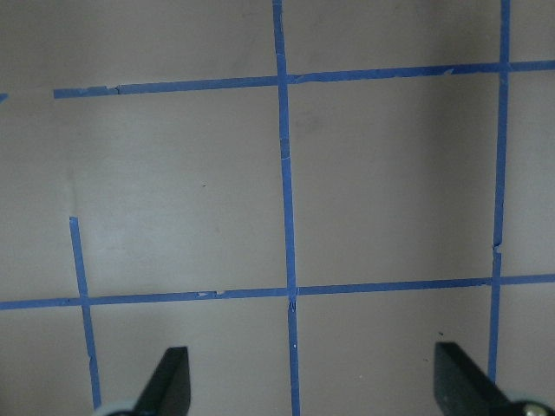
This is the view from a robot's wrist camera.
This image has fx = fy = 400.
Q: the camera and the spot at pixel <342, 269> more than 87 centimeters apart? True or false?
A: False
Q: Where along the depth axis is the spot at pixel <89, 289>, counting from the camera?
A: About 48.1 centimeters.
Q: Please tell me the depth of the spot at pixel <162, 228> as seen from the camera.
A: It's roughly 46.8 centimeters from the lens.
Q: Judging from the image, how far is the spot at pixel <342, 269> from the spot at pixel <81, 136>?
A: 33.3 centimeters
